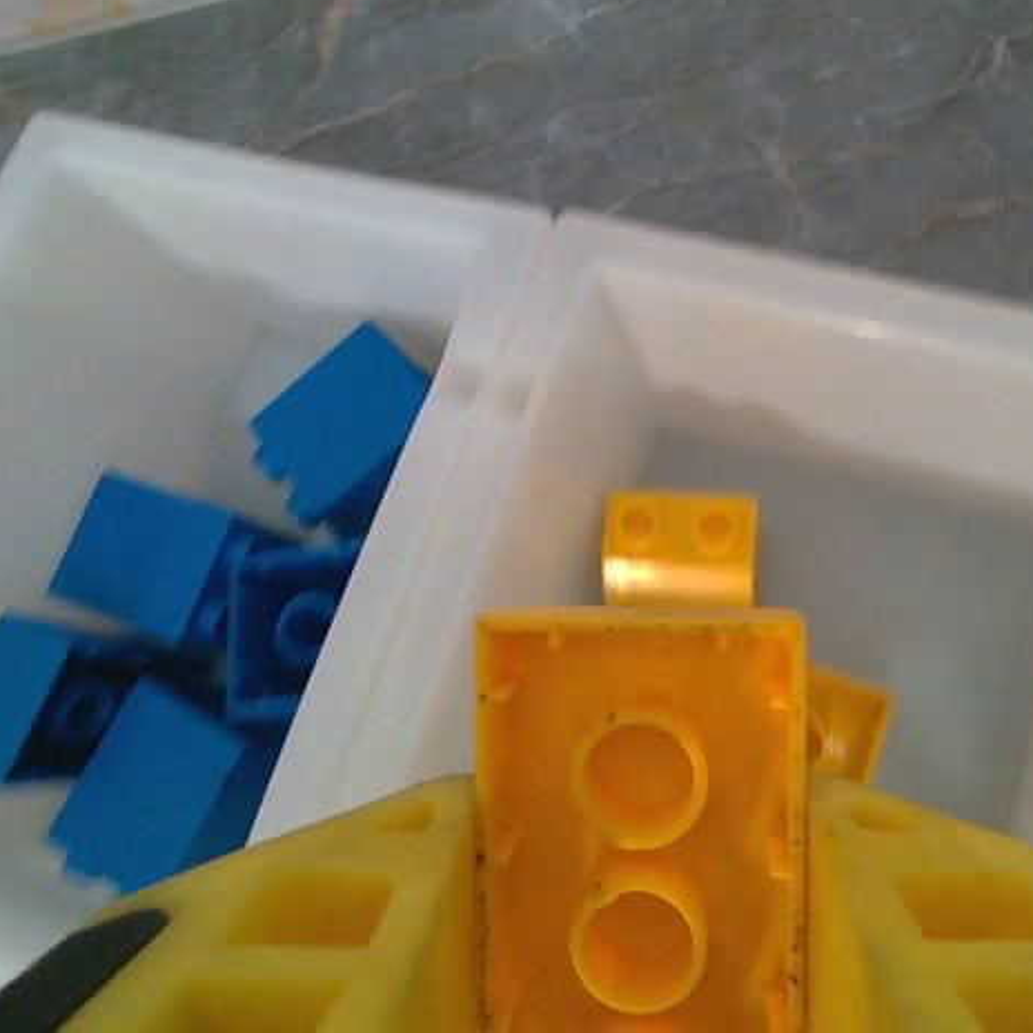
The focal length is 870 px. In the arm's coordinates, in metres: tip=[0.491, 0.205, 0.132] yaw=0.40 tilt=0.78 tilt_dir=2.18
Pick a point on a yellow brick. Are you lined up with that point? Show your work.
Yellow brick: at (637, 744)
Where the gripper would land if lowered vertically: (649, 818)
Offset right in the picture ≈ 0.002 m
Offset up in the picture ≈ 0.008 m
Picture right, in the arm's axes = (cos(yaw), sin(yaw)) = (cos(0.40), sin(0.40)) = (0.921, 0.389)
Picture up, in the arm's axes = (-sin(yaw), cos(yaw)) = (-0.389, 0.921)
Move = offset right × picture right + offset up × picture up = 0.002 × (0.921, 0.389) + 0.008 × (-0.389, 0.921) = (-0.001, 0.008) m
Goal = tip + move = (0.491, 0.205) + (-0.001, 0.008) = (0.490, 0.213) m
Distance to move = √((-0.001)² + 0.008²) = 0.008 m
Lined up (within 0.02 m)? 0.008 < 0.02, so yes
